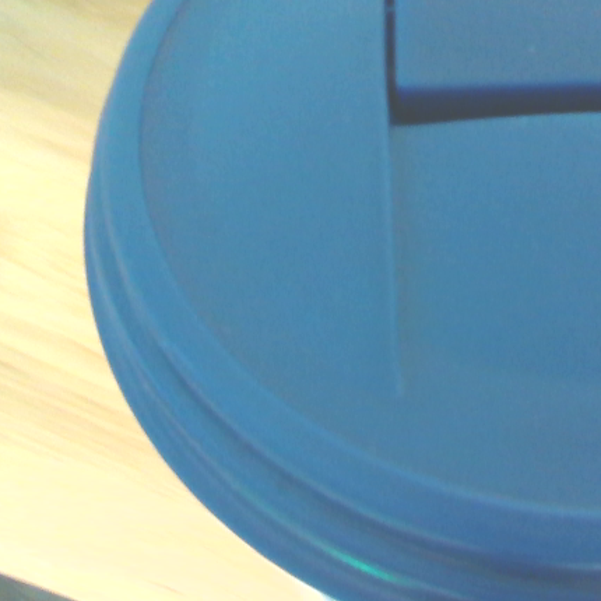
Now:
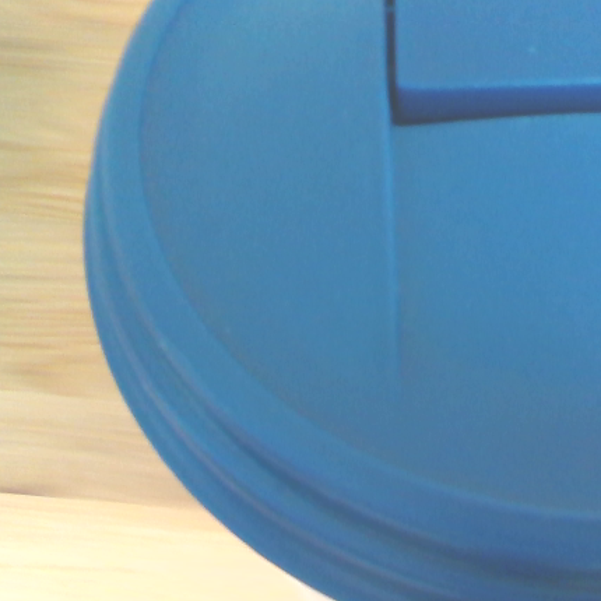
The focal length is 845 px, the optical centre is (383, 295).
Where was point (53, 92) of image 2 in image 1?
out of view
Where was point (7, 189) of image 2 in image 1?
out of view
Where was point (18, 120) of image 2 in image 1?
out of view
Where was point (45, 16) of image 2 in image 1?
out of view
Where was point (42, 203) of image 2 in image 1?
out of view
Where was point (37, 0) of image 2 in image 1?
out of view
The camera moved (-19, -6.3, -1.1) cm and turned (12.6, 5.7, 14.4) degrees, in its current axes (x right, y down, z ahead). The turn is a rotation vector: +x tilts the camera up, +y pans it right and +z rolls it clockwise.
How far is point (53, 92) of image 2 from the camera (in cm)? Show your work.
Match in image 1: out of view, so can't triangulate
Estimated depth ≈ 47.6 cm
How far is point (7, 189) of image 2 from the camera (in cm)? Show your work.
Match in image 1: out of view, so can't triangulate
Estimated depth ≈ 45.0 cm
